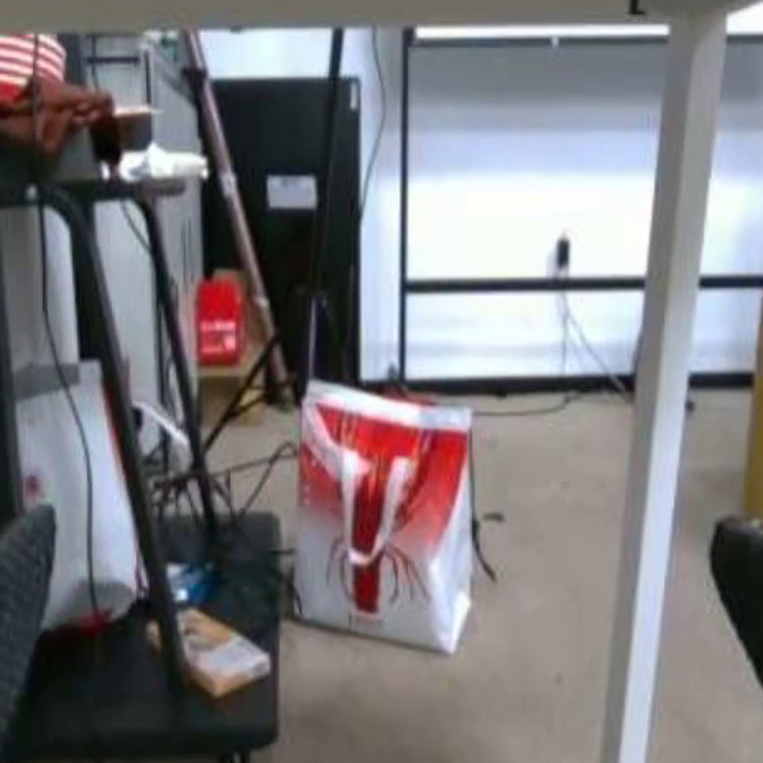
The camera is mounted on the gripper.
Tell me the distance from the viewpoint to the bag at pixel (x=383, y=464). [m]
1.33 m
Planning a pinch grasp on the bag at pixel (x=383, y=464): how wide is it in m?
0.29 m
